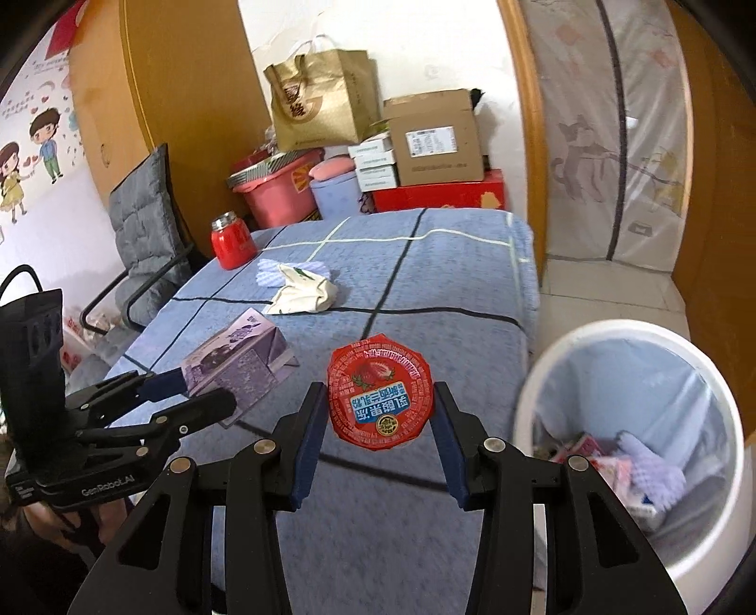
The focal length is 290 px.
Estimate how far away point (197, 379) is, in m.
0.15
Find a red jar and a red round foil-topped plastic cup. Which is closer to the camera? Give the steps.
Red jar: at (235, 248), depth ~ 50.6 cm
Red round foil-topped plastic cup: at (379, 381), depth ~ 11.7 cm
Depths: 11.7 < 50.6
Closer: red round foil-topped plastic cup
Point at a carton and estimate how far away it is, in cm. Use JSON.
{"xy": [434, 131], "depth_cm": 65.2}
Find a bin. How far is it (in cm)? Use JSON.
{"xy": [613, 376], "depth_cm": 22.3}
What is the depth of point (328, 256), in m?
0.44
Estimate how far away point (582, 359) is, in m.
0.22
